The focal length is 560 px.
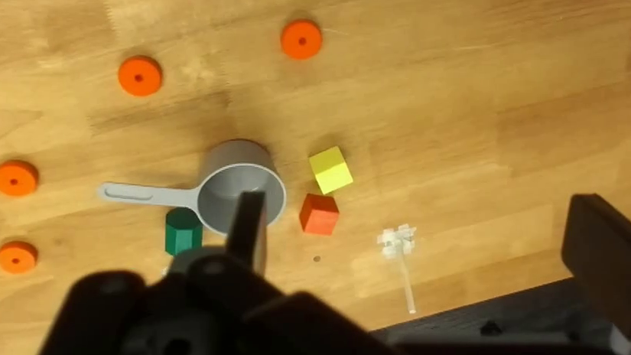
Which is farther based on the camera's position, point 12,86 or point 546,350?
point 12,86

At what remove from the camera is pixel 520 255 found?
74.2 cm

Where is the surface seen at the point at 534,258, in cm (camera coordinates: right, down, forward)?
(28.9, 10.6, 75.2)

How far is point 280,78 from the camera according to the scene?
1.743ft

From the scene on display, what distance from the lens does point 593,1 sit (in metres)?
0.557

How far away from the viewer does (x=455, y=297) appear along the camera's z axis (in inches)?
29.97

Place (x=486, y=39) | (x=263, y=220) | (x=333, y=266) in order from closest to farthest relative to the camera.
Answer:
(x=263, y=220)
(x=486, y=39)
(x=333, y=266)

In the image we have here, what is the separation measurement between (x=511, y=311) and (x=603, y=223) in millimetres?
1859

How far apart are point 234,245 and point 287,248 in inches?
20.79

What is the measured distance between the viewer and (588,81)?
2.002ft

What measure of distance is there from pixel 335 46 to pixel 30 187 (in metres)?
0.317

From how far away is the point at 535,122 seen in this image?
625 mm

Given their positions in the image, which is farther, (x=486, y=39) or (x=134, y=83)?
(x=486, y=39)

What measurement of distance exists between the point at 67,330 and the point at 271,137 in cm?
47.4

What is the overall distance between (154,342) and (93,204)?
0.492 metres

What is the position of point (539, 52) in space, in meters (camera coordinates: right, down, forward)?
(0.231, -0.129, 0.576)

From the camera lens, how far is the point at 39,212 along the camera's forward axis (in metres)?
0.557

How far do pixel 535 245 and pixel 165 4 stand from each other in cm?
54.7

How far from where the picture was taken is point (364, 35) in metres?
0.525

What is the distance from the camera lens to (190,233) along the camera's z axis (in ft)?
1.850

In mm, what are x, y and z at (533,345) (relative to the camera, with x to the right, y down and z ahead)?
(37, 29, 98)

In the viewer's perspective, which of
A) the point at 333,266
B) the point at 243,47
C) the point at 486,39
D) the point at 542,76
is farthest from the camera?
the point at 333,266

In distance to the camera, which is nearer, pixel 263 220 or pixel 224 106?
pixel 263 220
